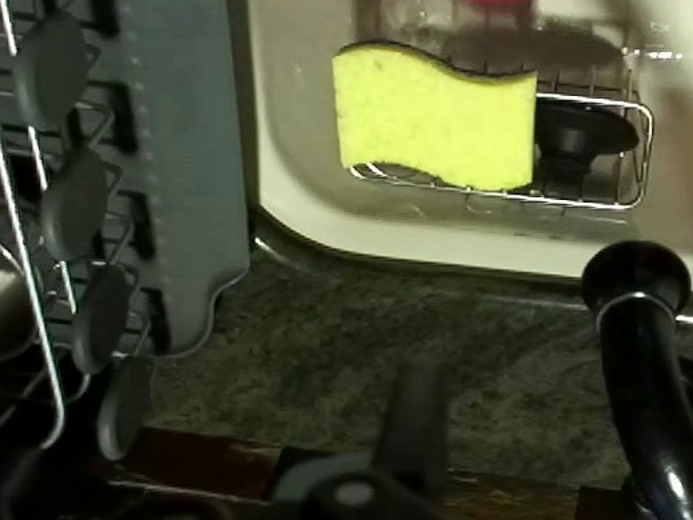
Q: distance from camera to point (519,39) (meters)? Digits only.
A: 0.682
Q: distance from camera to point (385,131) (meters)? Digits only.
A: 0.573
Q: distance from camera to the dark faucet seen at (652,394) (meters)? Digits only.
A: 0.262
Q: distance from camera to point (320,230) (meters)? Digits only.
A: 0.594
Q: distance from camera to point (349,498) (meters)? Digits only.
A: 0.115
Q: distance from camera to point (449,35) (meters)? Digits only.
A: 0.689
